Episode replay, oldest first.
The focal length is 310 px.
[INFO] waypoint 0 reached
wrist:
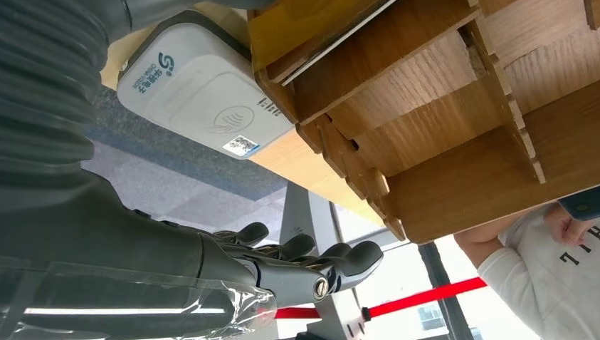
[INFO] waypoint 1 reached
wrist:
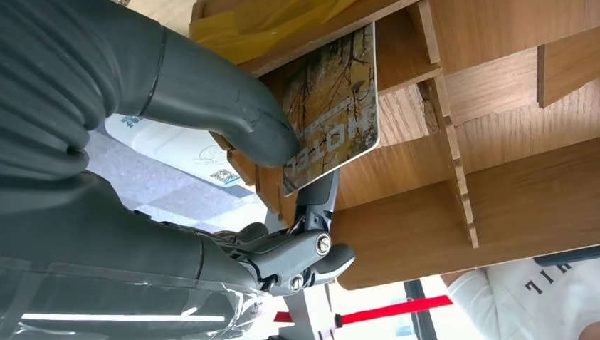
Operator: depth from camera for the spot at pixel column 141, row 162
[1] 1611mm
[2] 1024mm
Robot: 1
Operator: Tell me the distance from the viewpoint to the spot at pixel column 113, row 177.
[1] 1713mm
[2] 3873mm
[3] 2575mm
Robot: 1
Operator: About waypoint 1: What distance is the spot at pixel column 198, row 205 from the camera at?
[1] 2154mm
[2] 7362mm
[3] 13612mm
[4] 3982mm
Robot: 1
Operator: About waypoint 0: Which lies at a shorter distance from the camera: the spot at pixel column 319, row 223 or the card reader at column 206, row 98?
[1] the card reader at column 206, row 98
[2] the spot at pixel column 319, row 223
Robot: 1
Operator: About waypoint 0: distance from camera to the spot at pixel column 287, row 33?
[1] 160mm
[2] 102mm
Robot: 1
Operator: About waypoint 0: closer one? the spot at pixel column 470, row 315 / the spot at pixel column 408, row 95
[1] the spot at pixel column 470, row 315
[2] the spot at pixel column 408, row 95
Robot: 2
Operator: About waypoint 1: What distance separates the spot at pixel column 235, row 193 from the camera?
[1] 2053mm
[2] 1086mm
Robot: 1
